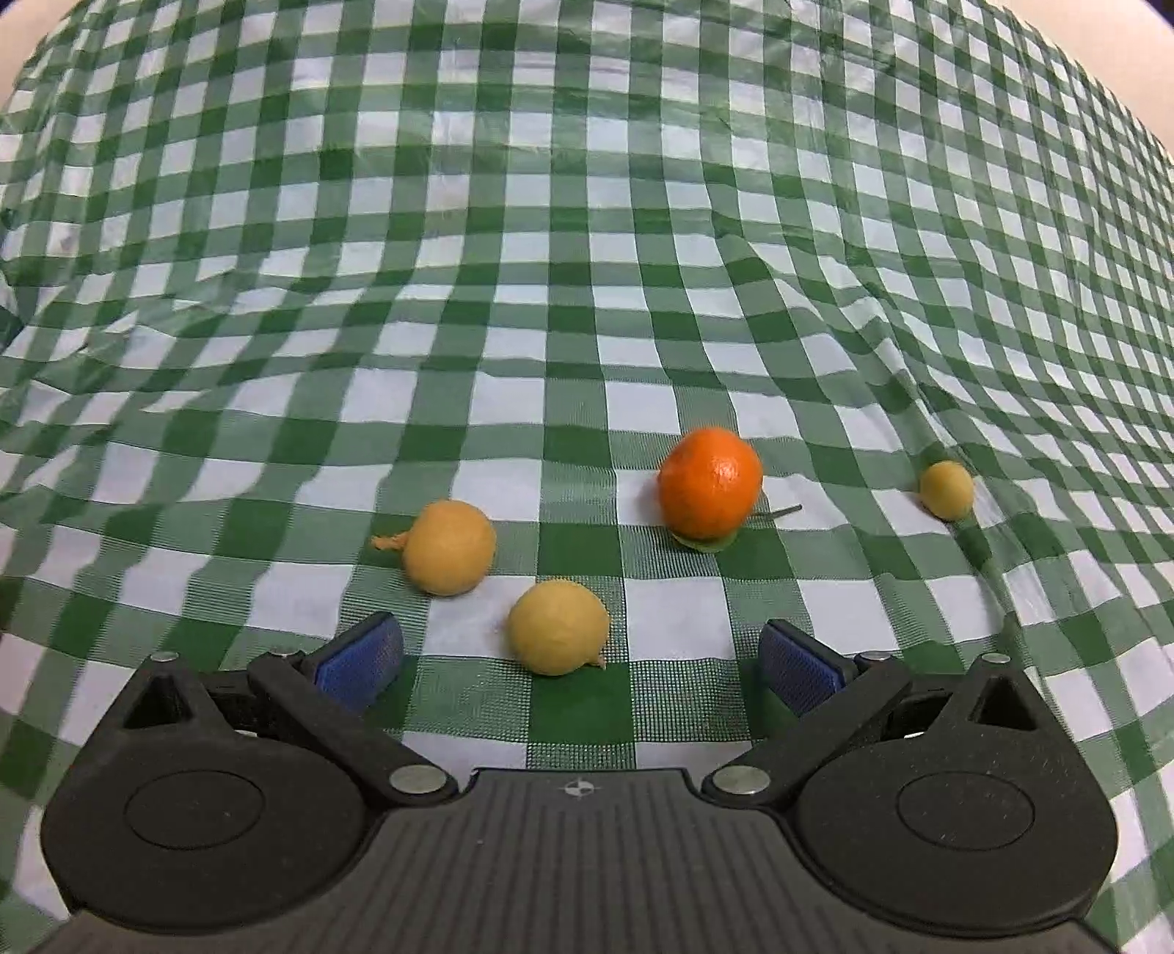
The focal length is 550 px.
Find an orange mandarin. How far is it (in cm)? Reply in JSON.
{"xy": [710, 481], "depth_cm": 17.3}
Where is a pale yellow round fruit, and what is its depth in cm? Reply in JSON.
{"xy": [558, 637], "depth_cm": 13.8}
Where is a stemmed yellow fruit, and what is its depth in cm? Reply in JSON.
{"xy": [450, 547], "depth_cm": 15.3}
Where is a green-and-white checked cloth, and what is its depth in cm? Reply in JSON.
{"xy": [588, 294], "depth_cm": 32.9}
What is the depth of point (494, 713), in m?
0.133
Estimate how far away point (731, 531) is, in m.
0.180
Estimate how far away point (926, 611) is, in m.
0.164
